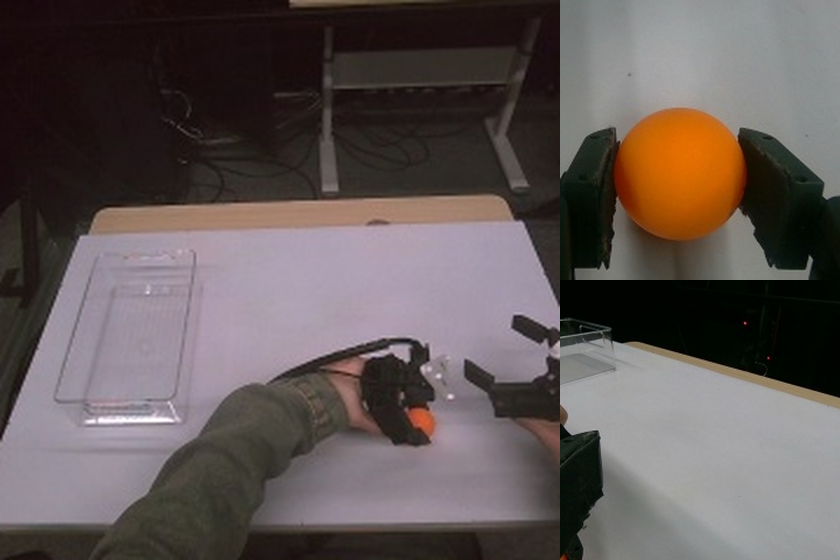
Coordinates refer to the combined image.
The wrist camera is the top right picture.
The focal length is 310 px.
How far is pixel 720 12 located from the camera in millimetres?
142

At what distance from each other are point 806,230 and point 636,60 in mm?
93

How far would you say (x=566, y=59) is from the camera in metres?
0.126

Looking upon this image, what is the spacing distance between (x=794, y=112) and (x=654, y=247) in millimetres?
80

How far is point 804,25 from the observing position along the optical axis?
148 mm

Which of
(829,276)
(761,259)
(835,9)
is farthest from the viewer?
(835,9)

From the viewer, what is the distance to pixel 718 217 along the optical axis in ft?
0.271

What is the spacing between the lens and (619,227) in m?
0.117

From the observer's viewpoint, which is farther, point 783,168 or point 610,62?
point 610,62

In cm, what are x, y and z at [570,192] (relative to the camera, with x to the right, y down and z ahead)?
(-2.8, 1.2, 6.4)

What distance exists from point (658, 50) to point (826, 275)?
0.103 m

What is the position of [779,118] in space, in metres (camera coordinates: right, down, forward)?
(0.032, -0.009, 0.137)

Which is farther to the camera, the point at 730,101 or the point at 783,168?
the point at 730,101

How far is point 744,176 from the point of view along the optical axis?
90mm

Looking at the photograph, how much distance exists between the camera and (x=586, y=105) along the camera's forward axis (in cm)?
12.4

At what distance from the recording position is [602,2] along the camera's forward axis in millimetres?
134

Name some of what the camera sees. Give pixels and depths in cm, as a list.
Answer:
- orange ball (679, 174): 7.6 cm

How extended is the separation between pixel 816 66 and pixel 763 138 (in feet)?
0.217
